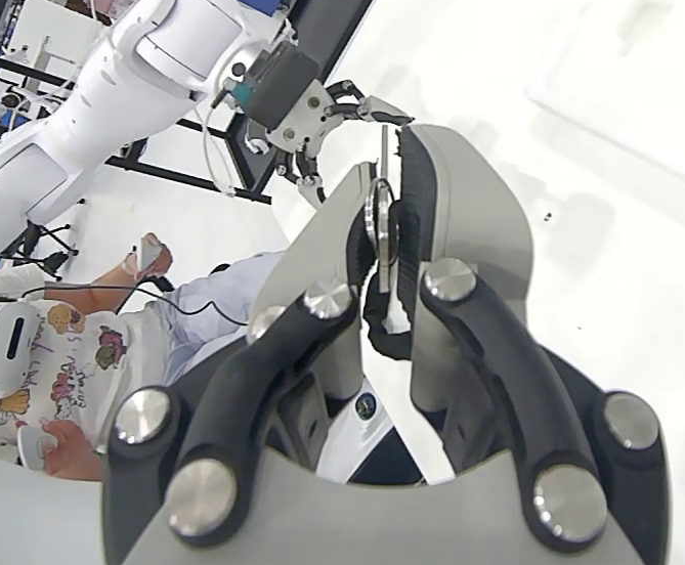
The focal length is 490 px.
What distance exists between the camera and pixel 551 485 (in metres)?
0.063

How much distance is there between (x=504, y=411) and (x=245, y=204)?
83.07 inches

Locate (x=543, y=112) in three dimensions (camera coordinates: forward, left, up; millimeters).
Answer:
(463, -203, 171)

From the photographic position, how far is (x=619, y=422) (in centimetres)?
7.3

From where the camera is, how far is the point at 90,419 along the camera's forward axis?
990 mm

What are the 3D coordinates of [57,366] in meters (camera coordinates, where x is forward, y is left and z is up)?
(0.958, 0.495, -0.140)

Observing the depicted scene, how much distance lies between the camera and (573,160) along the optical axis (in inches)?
17.13

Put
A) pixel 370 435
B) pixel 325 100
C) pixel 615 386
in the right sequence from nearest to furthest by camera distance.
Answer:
pixel 615 386 → pixel 325 100 → pixel 370 435

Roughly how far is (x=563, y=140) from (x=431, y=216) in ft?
1.364

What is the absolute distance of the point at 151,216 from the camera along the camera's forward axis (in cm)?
291.4

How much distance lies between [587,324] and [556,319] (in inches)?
1.17

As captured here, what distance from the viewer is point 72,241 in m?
4.008

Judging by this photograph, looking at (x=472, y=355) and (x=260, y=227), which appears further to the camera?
(x=260, y=227)

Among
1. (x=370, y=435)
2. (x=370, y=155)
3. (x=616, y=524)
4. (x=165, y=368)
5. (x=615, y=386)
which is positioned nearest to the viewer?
(x=616, y=524)

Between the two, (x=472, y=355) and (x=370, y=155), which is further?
(x=370, y=155)

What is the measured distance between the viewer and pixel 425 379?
0.316ft

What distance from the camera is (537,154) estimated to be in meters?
0.467

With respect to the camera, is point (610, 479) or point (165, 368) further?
point (165, 368)

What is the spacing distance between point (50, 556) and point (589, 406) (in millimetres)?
506

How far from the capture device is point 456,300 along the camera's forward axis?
8.4 cm

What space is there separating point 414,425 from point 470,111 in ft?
1.170

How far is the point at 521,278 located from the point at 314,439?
0.048 metres

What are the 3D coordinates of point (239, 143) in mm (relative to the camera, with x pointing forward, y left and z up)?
(1407, 307, 396)
